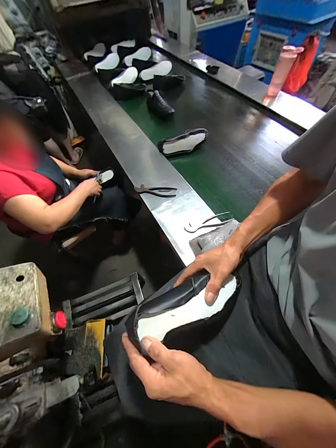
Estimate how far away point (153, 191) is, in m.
0.775
